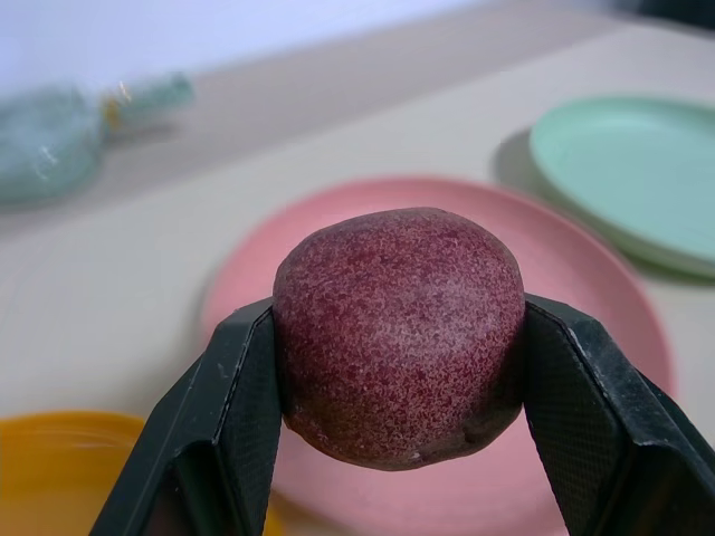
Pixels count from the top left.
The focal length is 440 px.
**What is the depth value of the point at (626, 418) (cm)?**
6.1

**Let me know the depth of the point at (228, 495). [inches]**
2.5

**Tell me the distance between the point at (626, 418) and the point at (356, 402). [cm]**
4.2

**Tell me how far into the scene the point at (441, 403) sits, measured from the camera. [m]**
0.079

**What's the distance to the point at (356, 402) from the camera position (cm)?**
7.8

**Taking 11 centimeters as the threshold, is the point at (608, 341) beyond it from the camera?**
No.

